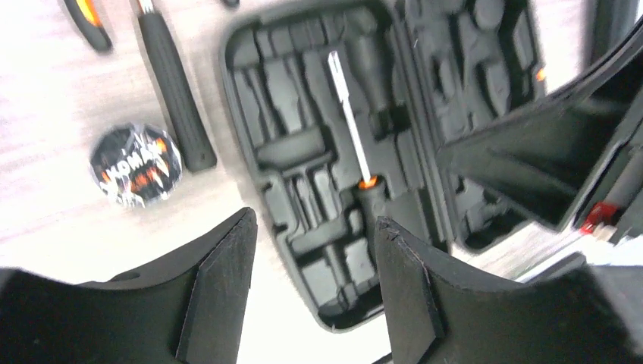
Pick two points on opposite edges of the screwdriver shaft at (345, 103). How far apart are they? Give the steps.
Physical size ≈ 10.4 cm
Edges: (331, 52), (367, 181)
Size in the image = √((367 - 331)² + (181 - 52)²) = 134 px
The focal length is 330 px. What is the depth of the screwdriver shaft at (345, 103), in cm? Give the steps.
Depth = focal length × physical size / size in the image = 330 × 10.4 / 134 = 25.6 cm
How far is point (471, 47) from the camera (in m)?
0.304
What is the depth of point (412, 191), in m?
0.292
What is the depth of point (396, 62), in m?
0.267
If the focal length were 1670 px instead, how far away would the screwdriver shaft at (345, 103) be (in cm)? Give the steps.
Depth = focal length × physical size / size in the image = 1670 × 10.4 / 134 = 129.6 cm
